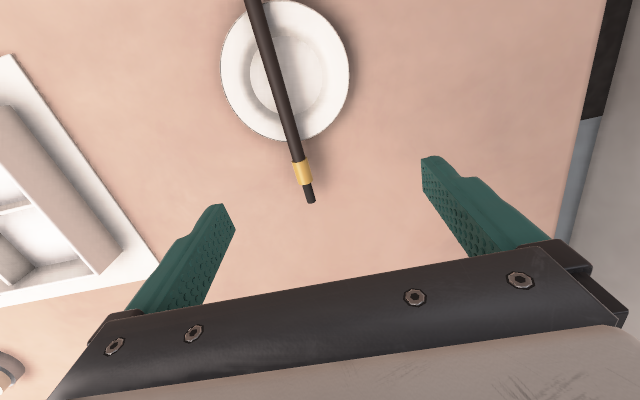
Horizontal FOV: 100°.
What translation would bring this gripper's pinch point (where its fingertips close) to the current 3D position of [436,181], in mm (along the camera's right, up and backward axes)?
(52, 7, 30)

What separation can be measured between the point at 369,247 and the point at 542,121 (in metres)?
0.278

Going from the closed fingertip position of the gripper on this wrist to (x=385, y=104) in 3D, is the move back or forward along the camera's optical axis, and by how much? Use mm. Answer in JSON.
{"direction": "forward", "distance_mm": 171}

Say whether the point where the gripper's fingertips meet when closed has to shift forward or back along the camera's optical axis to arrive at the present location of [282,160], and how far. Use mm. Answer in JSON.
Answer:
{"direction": "forward", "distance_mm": 207}

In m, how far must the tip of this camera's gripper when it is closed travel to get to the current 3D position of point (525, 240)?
0.096

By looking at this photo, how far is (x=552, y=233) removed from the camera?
41.8cm

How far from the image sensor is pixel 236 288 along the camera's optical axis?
0.477 meters

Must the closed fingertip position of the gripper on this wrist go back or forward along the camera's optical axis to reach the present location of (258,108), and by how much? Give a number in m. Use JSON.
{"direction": "forward", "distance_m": 0.162}

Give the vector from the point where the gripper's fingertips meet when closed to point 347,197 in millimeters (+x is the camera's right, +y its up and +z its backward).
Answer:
(38, 2, -234)

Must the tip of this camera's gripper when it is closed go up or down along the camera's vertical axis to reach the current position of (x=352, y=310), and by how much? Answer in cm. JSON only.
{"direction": "down", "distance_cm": 2.5}

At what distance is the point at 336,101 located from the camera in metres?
0.306

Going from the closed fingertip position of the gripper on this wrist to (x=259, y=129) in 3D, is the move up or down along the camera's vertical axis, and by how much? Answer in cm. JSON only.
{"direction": "up", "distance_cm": 8.2}

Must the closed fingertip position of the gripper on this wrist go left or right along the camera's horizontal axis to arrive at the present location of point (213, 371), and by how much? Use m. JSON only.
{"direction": "left", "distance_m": 0.022}

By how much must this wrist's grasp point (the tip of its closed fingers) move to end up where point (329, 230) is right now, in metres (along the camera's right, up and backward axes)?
(0.014, -0.049, -0.263)

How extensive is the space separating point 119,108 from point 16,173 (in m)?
0.135

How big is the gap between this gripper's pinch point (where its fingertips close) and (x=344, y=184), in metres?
0.227

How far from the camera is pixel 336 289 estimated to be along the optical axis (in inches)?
2.50

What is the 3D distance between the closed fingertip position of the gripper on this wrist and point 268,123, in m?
0.199

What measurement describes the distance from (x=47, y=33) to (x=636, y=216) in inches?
64.44

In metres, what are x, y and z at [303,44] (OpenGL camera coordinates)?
(-0.018, 0.166, -0.289)
